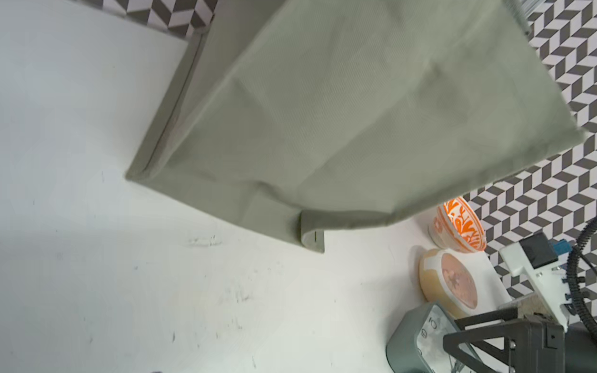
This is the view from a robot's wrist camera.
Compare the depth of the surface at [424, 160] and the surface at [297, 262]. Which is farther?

The surface at [297, 262].

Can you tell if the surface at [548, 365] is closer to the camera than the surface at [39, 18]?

Yes.

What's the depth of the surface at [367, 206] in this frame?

About 32.9 cm.

